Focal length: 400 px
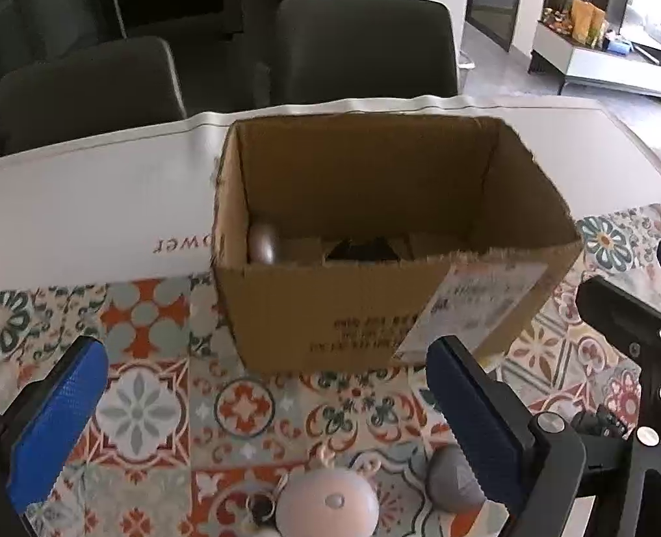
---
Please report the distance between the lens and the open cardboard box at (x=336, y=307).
23.6 cm
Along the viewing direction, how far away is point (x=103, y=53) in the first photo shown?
50.1 cm
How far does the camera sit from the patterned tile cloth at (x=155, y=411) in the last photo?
29.8 cm
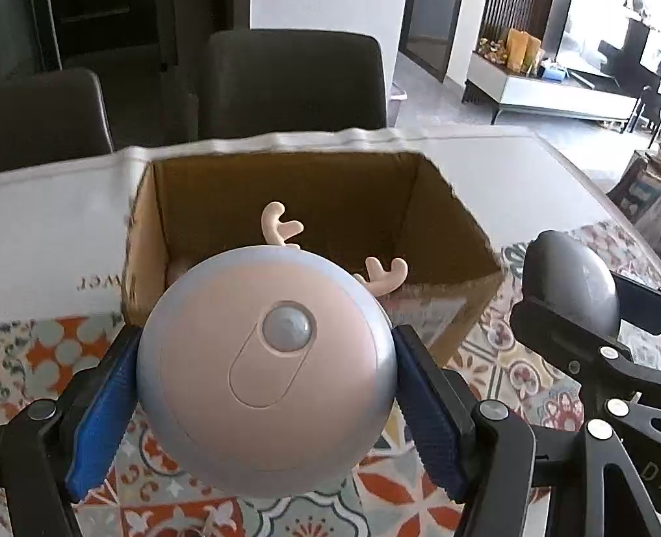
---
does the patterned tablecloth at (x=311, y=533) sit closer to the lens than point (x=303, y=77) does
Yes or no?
Yes
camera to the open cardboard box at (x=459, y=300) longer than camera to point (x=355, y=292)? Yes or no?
Yes
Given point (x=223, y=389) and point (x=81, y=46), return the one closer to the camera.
Point (x=223, y=389)
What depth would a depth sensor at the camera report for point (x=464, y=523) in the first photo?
25.5 cm
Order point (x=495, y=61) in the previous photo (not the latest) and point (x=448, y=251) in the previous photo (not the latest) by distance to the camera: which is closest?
Point (x=448, y=251) in the previous photo (not the latest)
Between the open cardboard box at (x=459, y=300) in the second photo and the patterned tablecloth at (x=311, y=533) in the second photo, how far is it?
20.2 cm
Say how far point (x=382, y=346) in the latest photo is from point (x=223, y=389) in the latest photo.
4.1 cm
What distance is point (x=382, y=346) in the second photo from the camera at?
10.3 cm
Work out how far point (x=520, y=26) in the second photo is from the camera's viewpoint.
228.3 cm
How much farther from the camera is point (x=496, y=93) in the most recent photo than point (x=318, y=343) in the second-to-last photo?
199.5 cm
